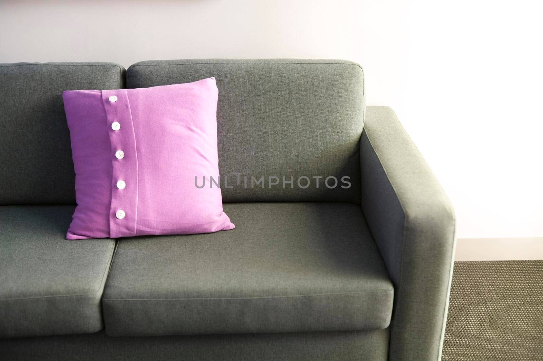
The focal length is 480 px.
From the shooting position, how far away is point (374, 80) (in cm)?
207

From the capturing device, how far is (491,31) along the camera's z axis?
198 cm

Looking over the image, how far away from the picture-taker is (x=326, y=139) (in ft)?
5.85

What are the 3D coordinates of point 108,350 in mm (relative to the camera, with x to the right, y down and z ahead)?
(-485, 505, 1435)

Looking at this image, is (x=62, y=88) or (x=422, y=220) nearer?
(x=422, y=220)

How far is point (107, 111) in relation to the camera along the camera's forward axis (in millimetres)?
1569

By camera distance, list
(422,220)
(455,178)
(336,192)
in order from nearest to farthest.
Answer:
1. (422,220)
2. (336,192)
3. (455,178)

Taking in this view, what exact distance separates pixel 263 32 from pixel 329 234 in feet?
3.00

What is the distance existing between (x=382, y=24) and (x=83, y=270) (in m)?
1.47

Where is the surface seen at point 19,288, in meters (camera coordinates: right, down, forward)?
(-0.69, 0.30, 1.33)

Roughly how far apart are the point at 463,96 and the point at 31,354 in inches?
74.1

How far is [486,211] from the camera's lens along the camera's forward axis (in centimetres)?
227

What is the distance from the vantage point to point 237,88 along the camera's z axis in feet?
5.81

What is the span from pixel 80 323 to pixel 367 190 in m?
1.01

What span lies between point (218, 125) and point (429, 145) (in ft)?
3.23

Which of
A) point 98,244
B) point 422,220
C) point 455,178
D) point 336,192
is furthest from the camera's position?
point 455,178

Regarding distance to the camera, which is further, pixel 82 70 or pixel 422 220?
pixel 82 70

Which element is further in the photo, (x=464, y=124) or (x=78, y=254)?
(x=464, y=124)

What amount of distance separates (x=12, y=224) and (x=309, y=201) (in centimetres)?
105

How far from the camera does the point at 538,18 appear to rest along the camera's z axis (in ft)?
6.44

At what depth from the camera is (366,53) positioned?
6.68 ft

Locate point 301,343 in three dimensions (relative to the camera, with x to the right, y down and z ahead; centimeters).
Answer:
(9, 49, 144)

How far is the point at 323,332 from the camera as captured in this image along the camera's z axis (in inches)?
56.6
